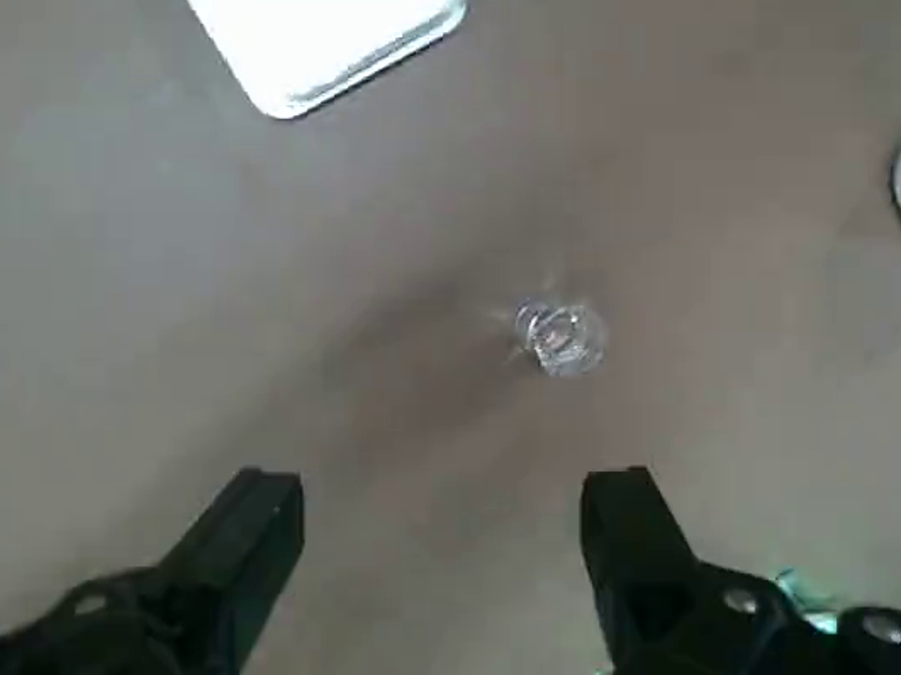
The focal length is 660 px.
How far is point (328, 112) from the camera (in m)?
0.434
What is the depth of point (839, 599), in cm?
63.1
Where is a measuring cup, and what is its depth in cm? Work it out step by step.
Position in the image: (555, 336)
Endpoints: (559, 302), (559, 375)
Size in the image = 375 - 302 = 73 px
Physical size: about 5.7 cm
Depth = focal length * physical size / size in the image = 660 * 5.7 / 73 = 51.5 cm
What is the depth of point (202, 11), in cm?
38.7
